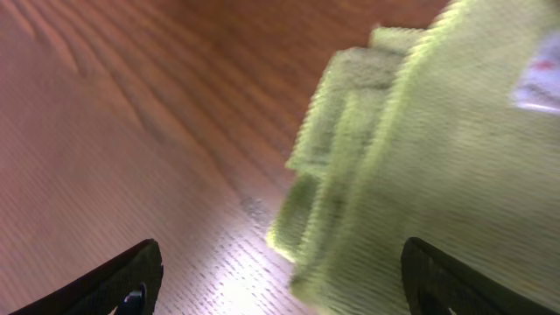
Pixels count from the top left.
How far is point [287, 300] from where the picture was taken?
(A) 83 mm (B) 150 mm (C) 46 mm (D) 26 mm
(B) 150 mm
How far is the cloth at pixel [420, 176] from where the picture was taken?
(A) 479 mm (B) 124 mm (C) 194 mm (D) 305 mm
(B) 124 mm
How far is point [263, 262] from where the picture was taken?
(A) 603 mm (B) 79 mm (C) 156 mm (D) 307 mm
(C) 156 mm
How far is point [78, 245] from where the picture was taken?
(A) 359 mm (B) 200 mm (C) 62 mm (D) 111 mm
(B) 200 mm
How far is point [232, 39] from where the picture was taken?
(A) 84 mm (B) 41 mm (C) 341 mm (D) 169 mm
(D) 169 mm
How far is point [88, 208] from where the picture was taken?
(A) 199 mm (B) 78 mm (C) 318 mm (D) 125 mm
(A) 199 mm
